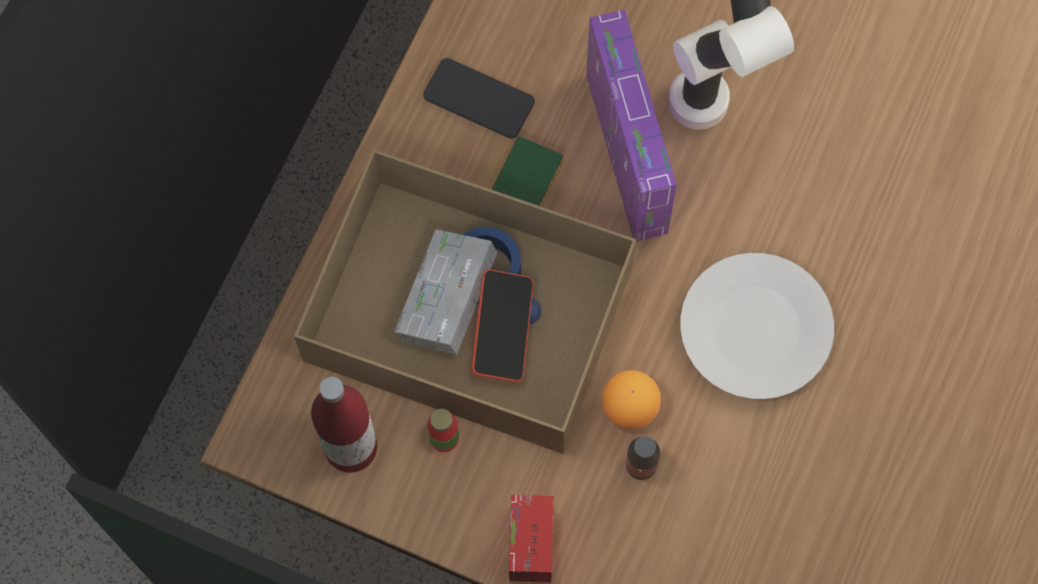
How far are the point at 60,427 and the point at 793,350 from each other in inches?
46.11

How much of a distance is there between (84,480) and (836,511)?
3.522 feet

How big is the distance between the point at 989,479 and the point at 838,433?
220mm

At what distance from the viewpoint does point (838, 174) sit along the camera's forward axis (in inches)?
121.52

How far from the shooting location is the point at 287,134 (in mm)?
3864

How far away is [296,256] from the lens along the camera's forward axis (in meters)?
3.863

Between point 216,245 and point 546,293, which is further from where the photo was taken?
point 216,245

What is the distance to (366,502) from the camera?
293.0 centimetres

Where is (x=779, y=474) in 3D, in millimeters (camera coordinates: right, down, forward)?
(370, 259, 2939)

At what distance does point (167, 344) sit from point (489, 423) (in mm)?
937

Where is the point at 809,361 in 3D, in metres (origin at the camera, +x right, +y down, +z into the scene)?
(0.417, 0.100, 2.980)

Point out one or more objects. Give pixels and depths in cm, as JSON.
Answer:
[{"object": "sponge", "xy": [529, 172], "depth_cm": 305.8}]

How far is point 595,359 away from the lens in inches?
116.10

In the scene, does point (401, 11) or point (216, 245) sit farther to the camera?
point (401, 11)

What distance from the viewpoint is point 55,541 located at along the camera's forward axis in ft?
12.112

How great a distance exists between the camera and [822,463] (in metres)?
2.944

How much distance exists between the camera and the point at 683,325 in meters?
2.994
